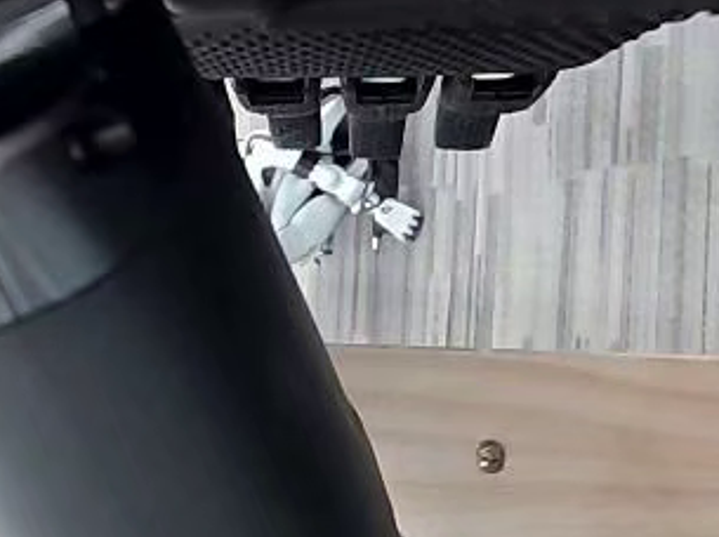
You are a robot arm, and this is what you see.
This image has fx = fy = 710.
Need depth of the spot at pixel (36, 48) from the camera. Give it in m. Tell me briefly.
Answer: 0.051 m or so.
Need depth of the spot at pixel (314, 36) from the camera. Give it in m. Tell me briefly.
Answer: 0.071 m or so.
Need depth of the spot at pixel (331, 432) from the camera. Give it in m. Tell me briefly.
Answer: 0.070 m or so.
